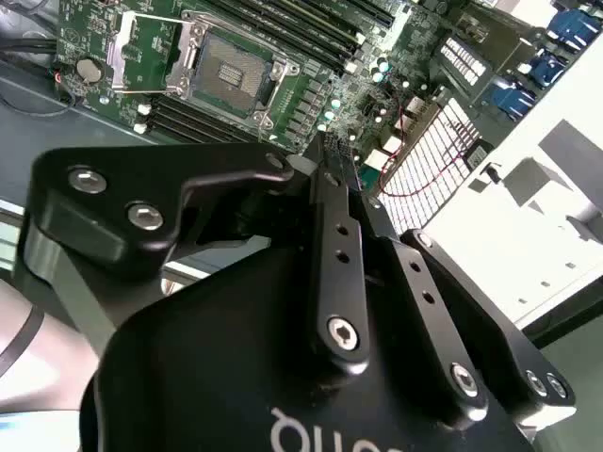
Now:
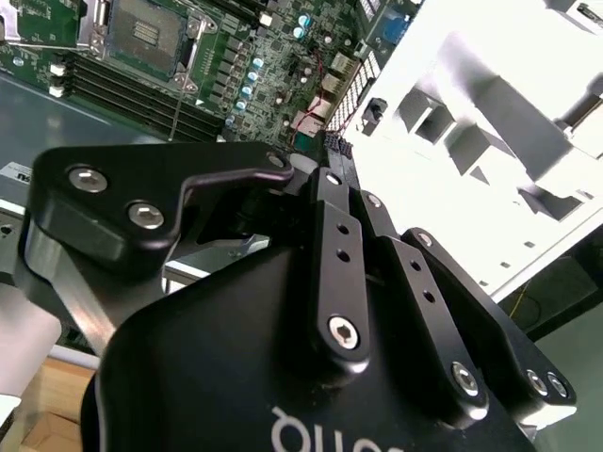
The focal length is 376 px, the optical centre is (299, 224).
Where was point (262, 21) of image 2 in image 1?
[347, 68]
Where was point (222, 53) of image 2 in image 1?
[302, 94]
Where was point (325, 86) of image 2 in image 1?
[399, 125]
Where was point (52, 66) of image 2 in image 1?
[140, 106]
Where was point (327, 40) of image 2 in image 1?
[405, 84]
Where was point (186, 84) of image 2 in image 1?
[263, 121]
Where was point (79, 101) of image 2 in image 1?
[159, 136]
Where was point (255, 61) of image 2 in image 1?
[334, 102]
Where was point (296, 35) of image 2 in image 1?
[375, 79]
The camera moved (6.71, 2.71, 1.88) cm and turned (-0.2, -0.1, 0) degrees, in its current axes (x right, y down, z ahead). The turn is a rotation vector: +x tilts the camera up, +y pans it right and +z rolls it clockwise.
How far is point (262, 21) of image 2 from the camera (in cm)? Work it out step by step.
In image 1: (347, 68)
Lens distortion: small
Without the rotation = (347, 68) rotated by (0.2, 0.1, 0) degrees = (348, 66)
Disparity in x = 348 − 262 = 86 px
Pixels from centre = 348 − 299 = 49 px
Depth = (focal length × move right − pixels from centre × move ahead) / disparity = (376 × 6.71 − 49 × 1.88) / 86 = (2522.96 − 92.12) / 86 = 2430.84 / 86 = 28.3 cm
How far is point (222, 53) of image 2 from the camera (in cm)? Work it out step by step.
In image 1: (302, 94)
Lens distortion: small
Without the rotation = (302, 94) rotated by (0.2, 0.1, 0) degrees = (303, 93)
Disparity in x = 303 − 222 = 81 px
Pixels from centre = 303 − 299 = 4 px
Depth = (focal length × move right − pixels from centre × move ahead) / disparity = (376 × 6.71 − 4 × 1.88) / 81 = (2522.96 − 7.52) / 81 = 2515.44 / 81 = 31.1 cm
